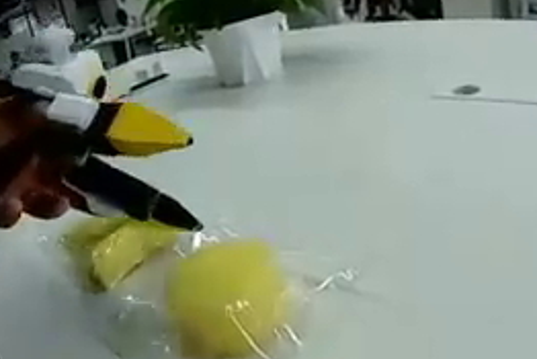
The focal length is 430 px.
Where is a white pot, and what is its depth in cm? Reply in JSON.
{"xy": [246, 48], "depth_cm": 78.4}
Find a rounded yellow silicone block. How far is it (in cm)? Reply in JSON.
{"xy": [228, 294], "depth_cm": 24.7}
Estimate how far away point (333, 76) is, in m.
0.748
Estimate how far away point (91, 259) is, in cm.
33.7
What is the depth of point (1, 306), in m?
0.346
